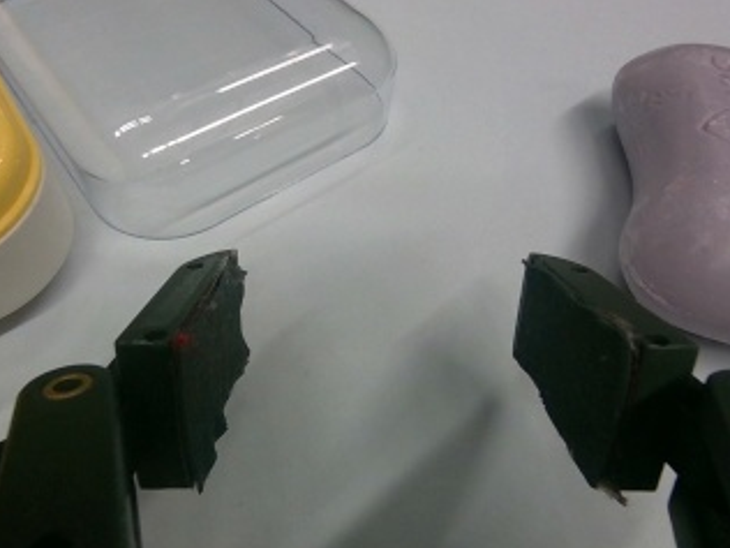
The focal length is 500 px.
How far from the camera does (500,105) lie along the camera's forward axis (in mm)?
169

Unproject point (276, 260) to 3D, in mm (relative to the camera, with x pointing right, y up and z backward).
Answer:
(-23, 4, -126)

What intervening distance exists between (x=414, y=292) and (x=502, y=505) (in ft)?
0.166

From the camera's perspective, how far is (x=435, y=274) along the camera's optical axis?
0.130 m

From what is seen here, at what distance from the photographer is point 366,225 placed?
13.6 centimetres

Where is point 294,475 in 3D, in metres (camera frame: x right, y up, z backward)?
(-0.014, -0.040, -0.100)

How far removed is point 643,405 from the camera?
6.9 cm

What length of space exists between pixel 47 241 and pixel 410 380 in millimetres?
83

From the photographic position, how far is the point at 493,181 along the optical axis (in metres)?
0.150

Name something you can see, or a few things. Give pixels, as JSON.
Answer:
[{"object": "clear lid", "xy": [195, 105]}]

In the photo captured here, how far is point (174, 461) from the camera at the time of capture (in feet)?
0.216

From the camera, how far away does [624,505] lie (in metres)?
0.101

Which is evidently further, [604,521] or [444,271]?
[444,271]

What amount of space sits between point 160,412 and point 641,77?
0.151 m

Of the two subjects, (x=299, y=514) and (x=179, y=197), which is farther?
(x=179, y=197)

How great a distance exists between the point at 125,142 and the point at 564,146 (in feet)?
0.439

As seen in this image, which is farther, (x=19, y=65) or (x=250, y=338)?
(x=19, y=65)

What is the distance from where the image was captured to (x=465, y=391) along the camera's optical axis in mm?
114
